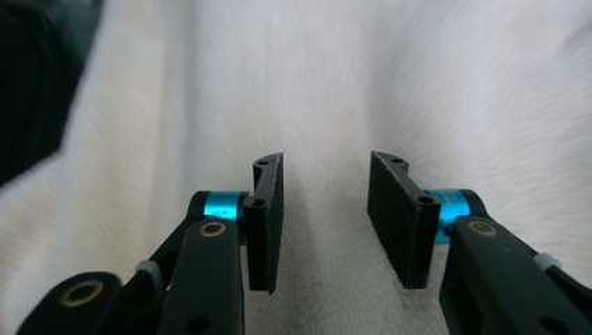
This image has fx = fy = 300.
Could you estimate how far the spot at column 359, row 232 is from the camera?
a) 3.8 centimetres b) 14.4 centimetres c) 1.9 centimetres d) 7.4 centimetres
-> b)
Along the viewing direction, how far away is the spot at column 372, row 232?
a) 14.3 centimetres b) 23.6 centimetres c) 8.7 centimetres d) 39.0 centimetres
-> a)
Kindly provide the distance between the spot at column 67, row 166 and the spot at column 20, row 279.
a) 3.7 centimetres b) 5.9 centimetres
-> b)
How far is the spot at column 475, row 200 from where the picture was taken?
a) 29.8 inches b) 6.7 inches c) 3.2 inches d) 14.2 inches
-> c)
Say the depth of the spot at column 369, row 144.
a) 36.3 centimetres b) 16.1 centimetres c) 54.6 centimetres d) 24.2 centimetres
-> b)
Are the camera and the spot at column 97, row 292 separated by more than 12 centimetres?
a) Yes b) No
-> b)
